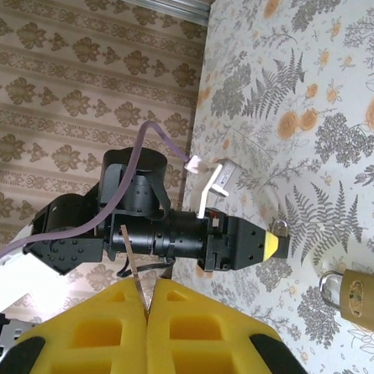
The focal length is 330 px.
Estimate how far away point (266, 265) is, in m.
0.460
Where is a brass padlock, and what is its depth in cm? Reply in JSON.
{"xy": [363, 290], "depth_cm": 29.7}
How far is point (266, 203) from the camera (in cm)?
48.5
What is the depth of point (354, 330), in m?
0.317
